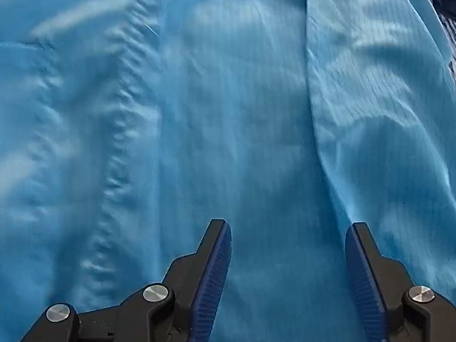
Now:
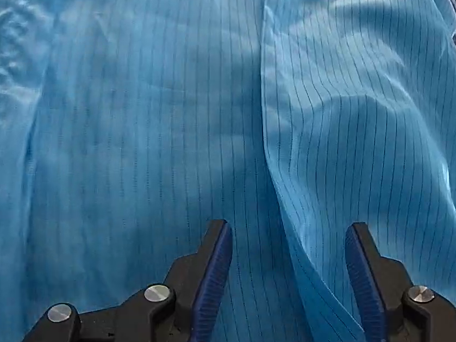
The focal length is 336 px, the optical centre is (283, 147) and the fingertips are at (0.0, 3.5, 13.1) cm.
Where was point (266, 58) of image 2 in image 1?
[312, 89]
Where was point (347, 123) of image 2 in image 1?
[372, 136]
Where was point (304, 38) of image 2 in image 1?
[336, 73]
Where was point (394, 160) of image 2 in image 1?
[407, 163]
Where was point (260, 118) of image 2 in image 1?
[313, 132]
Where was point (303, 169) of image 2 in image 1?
[344, 169]
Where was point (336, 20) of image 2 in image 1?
[357, 58]
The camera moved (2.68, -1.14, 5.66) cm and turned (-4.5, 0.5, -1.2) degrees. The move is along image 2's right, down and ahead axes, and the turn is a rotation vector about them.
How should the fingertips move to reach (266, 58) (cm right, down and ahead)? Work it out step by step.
In image 1: (312, 89)
Lens distortion: small
Corrected for the turn = (312, 89) rotated by (4.5, -0.5, 1.2) degrees = (311, 62)
Disparity in x = 311 − 266 = 45 px
Pixels from centre = 311 − 283 = 28 px
Depth = (focal length × move right − pixels from centre × move ahead) / disparity = (336 × 2.68 − 28 × 5.66) / 45 = (900.48 − 158.48) / 45 = 742 / 45 = 16.5 cm
Right of the camera = (x − centre x) × depth / focal length = (266 − 283) × 16.5 / 336 = -0.8 cm
Down from the camera = (y − centre y) × depth / focal length = (58 − 147) × 16.5 / 336 = -4.4 cm
Offset = (right, down, depth) − fingertips = (-0.8, -4.4, 16.5) − (0.0, 3.5, 13.1) = (-0.8, -7.9, 3.4) cm
Would closing now pinch that exact spot? no
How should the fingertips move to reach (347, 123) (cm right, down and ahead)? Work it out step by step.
In image 1: (372, 136)
Lens distortion: too large to triangulate
Estimated depth ≈ 15.5 cm
Right of the camera = (x − centre x) × depth / focal length = (347 − 283) × 15.5 / 336 = 3.0 cm
Down from the camera = (y − centre y) × depth / focal length = (123 − 147) × 15.5 / 336 = -1.1 cm
Offset = (right, down, depth) − fingertips = (3.0, -1.1, 15.5) − (0.0, 3.5, 13.1) = (3.0, -4.6, 2.4) cm
Would closing now pinch that exact spot? no
